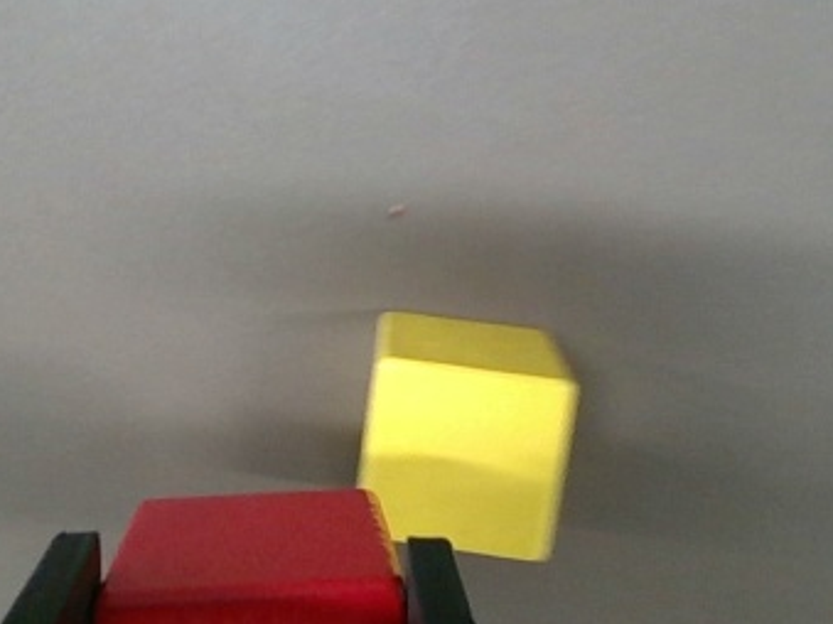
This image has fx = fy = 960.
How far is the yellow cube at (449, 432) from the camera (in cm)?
24.5
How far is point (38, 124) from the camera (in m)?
0.29
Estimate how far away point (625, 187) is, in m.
0.28
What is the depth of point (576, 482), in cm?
29.3
